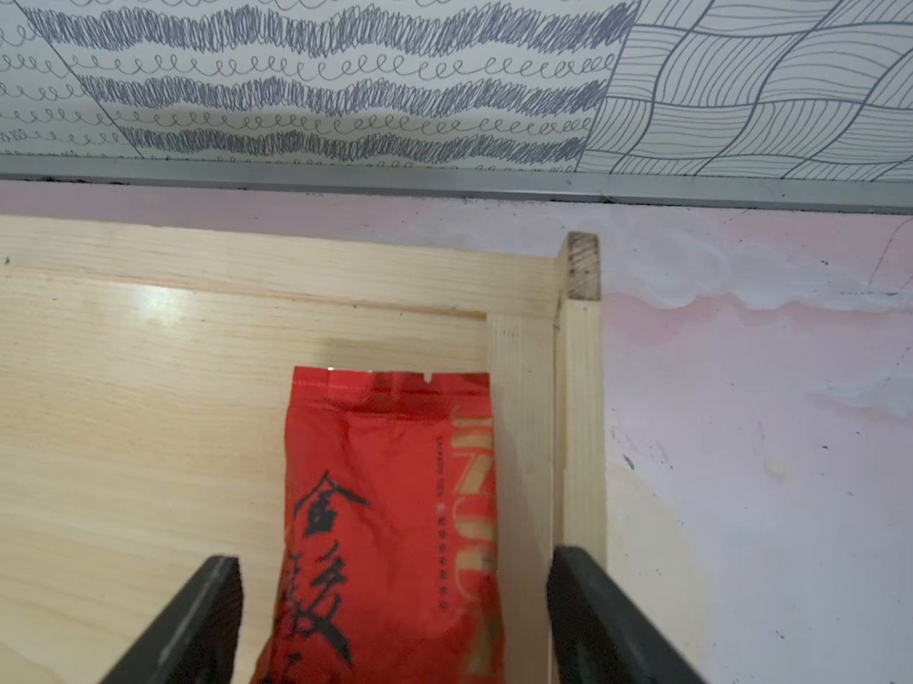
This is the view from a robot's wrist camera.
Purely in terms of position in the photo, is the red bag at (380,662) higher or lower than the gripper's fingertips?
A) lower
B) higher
A
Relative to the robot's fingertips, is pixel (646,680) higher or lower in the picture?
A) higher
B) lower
B
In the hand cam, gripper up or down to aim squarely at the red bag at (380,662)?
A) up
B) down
B
